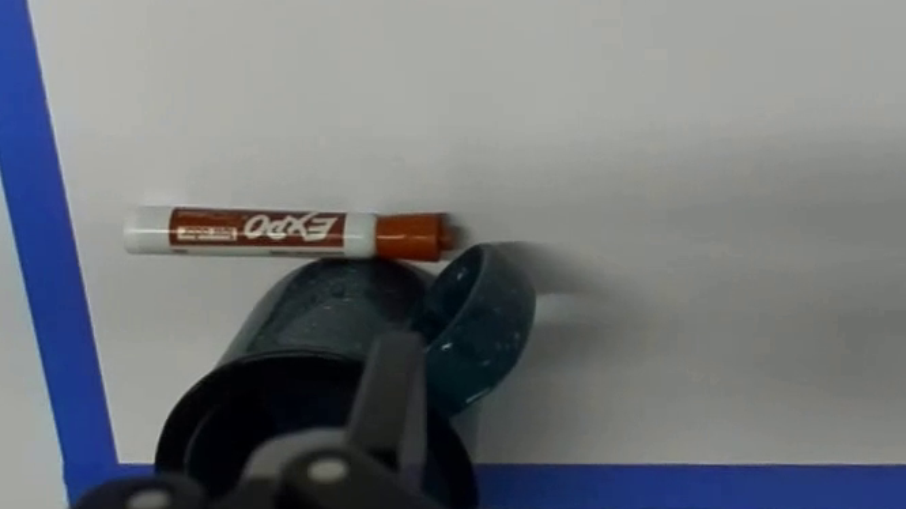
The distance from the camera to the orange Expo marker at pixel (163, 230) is 15 inches.
